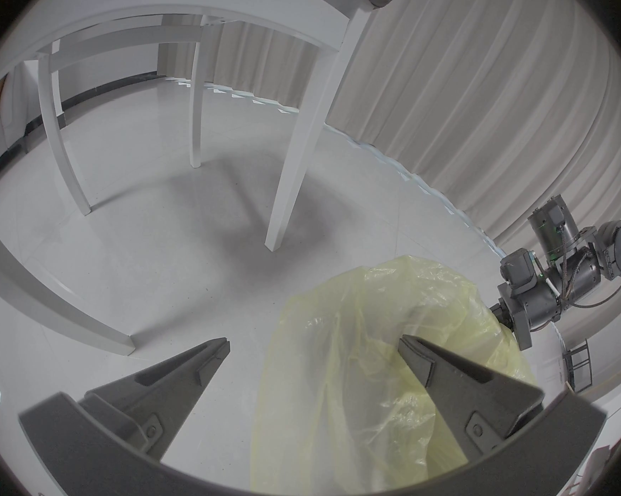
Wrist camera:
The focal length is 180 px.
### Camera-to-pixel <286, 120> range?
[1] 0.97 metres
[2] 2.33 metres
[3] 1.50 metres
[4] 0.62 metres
[1]

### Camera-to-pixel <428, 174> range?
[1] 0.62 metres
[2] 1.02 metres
[2]

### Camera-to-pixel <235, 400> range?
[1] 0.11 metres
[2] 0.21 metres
[2]

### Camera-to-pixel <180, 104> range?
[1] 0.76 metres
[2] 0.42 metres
[1]

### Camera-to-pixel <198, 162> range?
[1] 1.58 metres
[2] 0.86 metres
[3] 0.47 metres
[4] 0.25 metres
[3]

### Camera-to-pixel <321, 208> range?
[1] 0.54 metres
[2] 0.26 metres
[1]

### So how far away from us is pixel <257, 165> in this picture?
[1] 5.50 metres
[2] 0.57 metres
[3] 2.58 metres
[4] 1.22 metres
[2]

